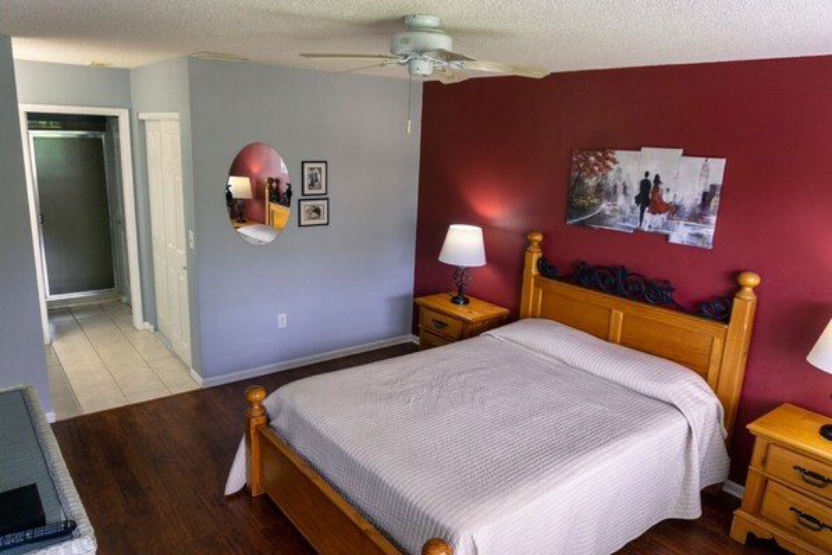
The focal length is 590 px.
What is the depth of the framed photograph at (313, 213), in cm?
460.0
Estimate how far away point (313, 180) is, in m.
4.539
